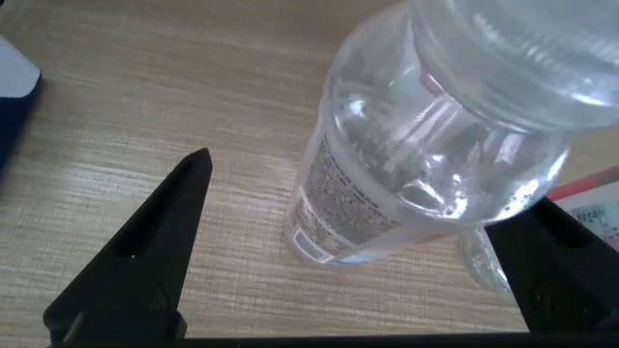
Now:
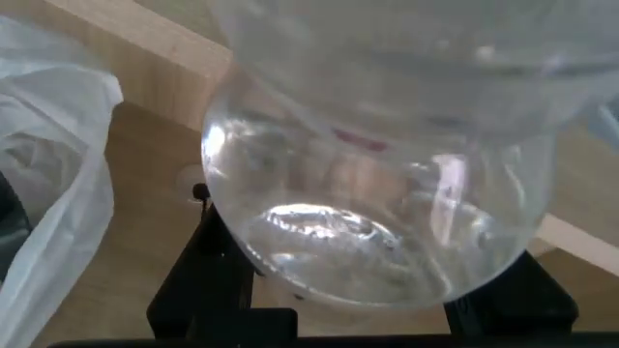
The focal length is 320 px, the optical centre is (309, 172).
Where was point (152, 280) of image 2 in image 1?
out of view
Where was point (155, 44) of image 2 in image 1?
out of view
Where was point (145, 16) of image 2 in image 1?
out of view
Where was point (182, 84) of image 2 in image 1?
out of view
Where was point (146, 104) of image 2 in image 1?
out of view
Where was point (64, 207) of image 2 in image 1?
out of view
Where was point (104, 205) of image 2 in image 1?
out of view
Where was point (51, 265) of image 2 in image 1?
out of view
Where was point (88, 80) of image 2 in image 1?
out of view
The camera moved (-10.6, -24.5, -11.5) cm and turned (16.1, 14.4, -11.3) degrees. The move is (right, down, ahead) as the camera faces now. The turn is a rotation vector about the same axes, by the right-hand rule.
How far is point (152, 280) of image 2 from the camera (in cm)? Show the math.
In image 1: out of view, so can't triangulate
Depth: about 33.3 cm
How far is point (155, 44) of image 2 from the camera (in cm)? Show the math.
In image 1: out of view, so can't triangulate
Depth: about 17.3 cm
